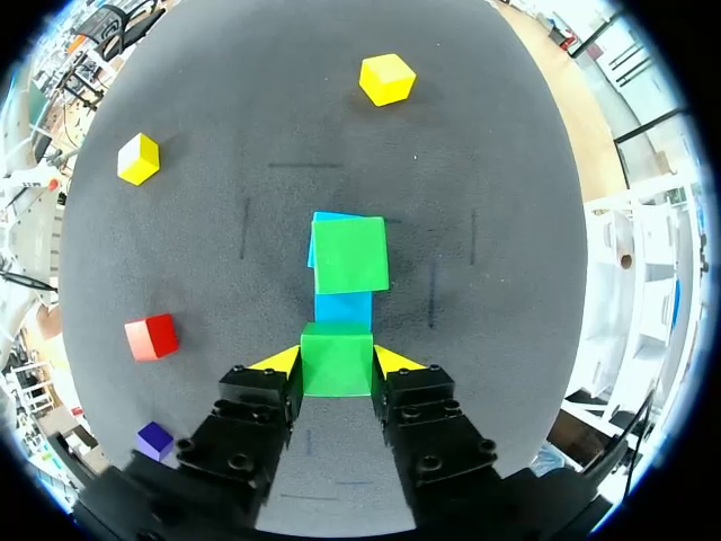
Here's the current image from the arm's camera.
Q1. A tool is carried from the red cube @ column 151, row 335 straight over to the yellow cube @ column 386, row 81. Does it head right or left in the picture?
A1. right

Q2. If the green cube @ column 349, row 247 rolls and bumps the red cube @ column 151, row 335, does the red cube @ column 151, row 335 get pushed left or right as the camera sees it?
A2. left

Q3. If the image is revealed gradually from the bottom up, which of the green cube @ column 349, row 247 or the yellow cube @ column 386, row 81 appears first?
A3. the green cube

